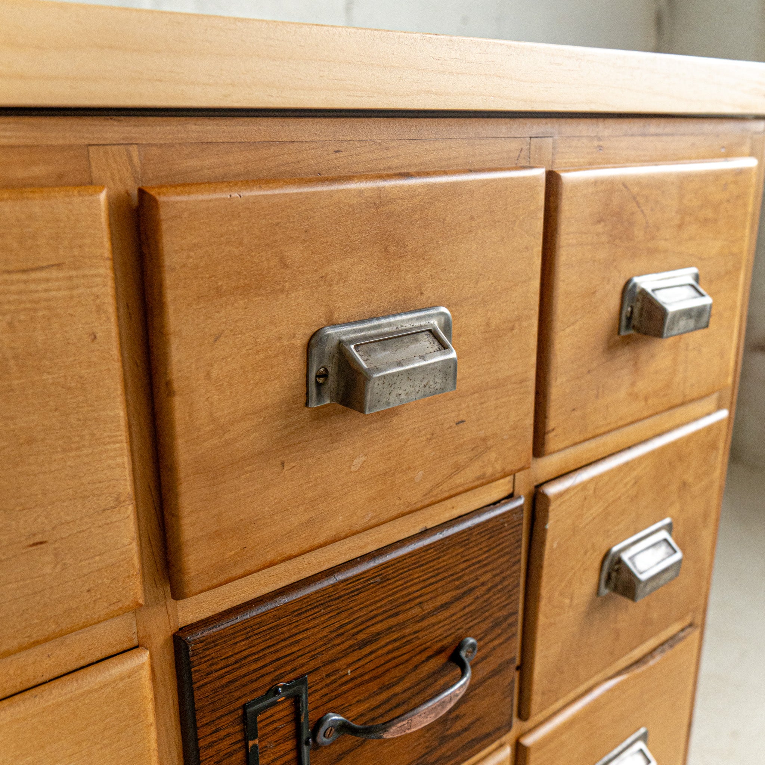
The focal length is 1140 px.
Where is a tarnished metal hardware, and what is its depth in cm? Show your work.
Location: (408, 718)
Edges: (320, 744), (470, 675)
Size in pixels = sqrt((470 - 320)^2 + (744 - 675)^2) = 165 px
Real size: about 9.5 cm
Depth = focal length * real size / size in pixels = 1140 * 9.5 / 165 = 65.6 cm
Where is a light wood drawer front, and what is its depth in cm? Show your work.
Location: (267, 327)
Edges: (166, 508), (542, 171)
Size in pixels = sqrt((542 - 166)^2 + (508 - 171)^2) = 505 px
Real size: about 25.3 cm
Depth = focal length * real size / size in pixels = 1140 * 25.3 / 505 = 57.1 cm
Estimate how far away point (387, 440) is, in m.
0.609
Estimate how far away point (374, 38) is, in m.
0.548
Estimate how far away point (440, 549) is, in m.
0.664
